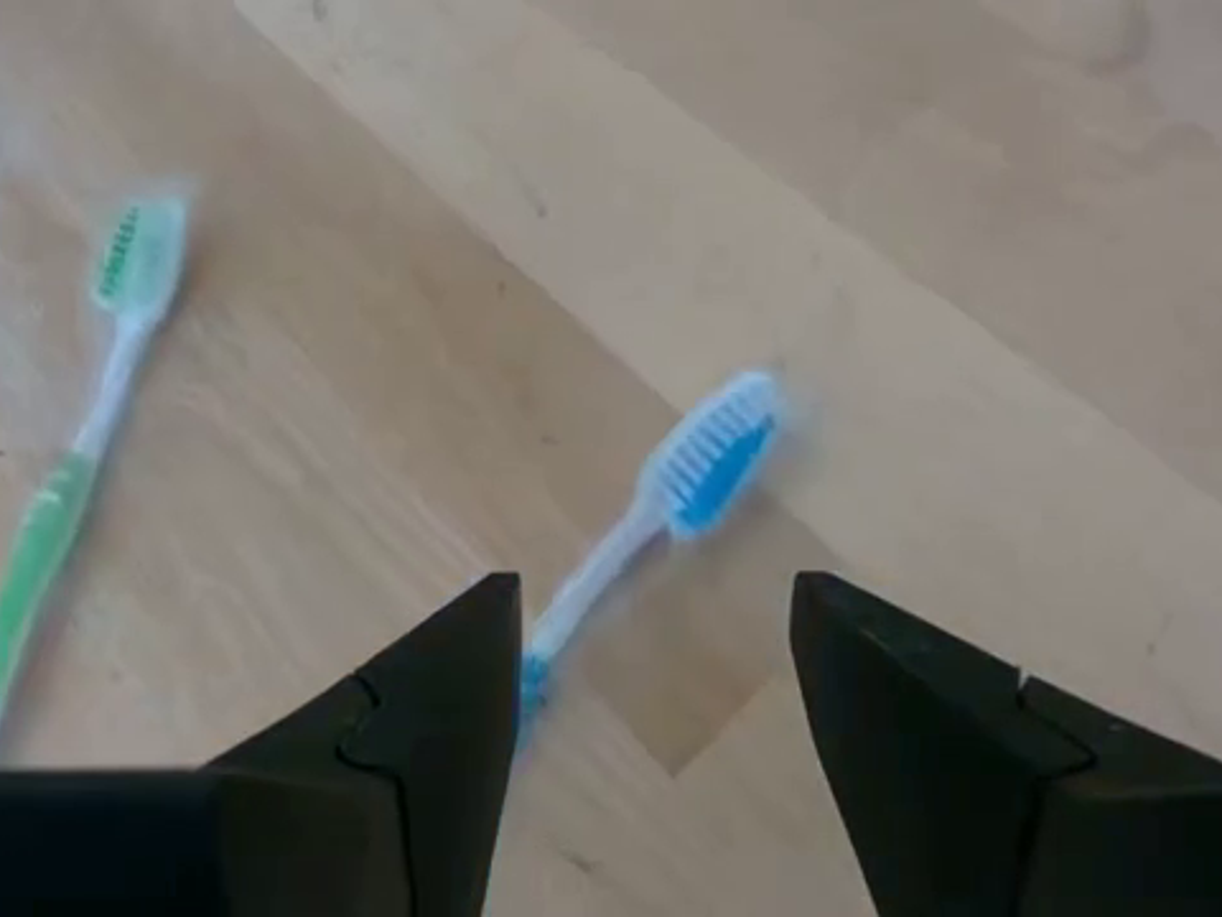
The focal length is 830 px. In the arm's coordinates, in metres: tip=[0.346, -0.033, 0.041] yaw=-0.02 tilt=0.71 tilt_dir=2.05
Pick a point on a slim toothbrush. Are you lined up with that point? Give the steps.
Slim toothbrush: pixel (141, 268)
Going straight down, the gripper lands at: (727, 623)
Error right in the picture ≈ -0.132 m
Error up in the picture ≈ 0.082 m
Picture right, in the arm's axes = (cos(yaw), sin(yaw)) = (cos(-0.02), sin(-0.02)) = (1.000, -0.020)
Picture up, in the arm's axes = (-sin(yaw), cos(yaw)) = (0.020, 1.000)
Move = error right × picture right + error up × picture up = -0.132 × (1.000, -0.020) + 0.082 × (0.020, 1.000) = (-0.130, 0.085) m
New position = tip + move = (0.346, -0.033) + (-0.130, 0.085) = (0.216, 0.052) m
Distance to move = √((-0.130)² + 0.085²) = 0.155 m
Lined up (within 0.02 m)? 0.155 ≥ 0.02, so no
